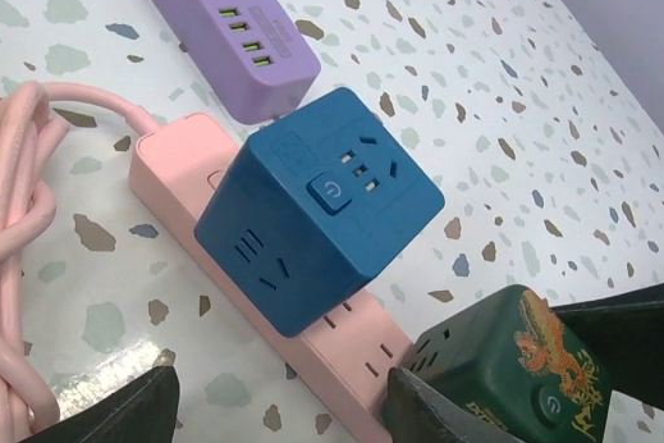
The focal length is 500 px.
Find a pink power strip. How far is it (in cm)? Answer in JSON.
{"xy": [344, 355], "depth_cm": 21.0}
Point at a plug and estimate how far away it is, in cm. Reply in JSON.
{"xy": [321, 197], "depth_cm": 15.4}
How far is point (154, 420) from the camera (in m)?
0.125
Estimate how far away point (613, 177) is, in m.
0.455
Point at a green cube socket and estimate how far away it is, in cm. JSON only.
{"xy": [503, 357], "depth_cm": 16.1}
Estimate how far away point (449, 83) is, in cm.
38.3
